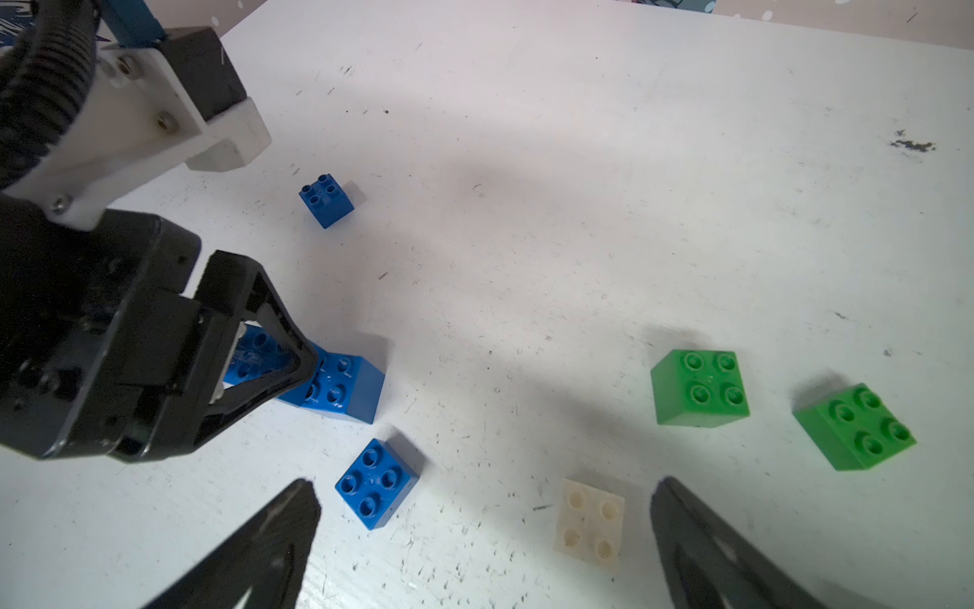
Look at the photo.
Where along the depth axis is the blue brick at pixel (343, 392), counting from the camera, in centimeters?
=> 20 centimeters
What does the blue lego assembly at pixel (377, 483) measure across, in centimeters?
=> 3 centimeters
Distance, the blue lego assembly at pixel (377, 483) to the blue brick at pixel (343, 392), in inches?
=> 2 inches
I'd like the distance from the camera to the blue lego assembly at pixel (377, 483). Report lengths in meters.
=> 0.19 meters
